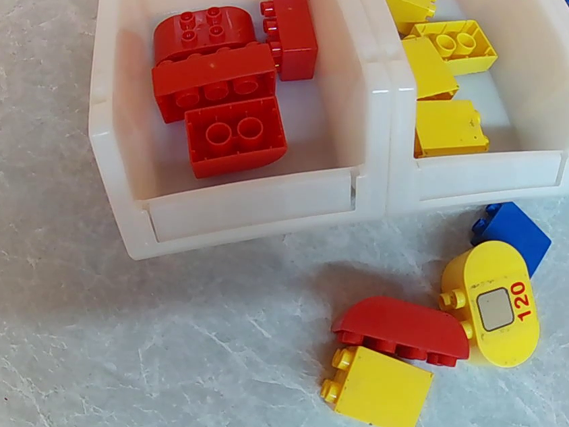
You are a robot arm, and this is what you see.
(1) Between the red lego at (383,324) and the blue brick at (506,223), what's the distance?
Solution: 96 mm
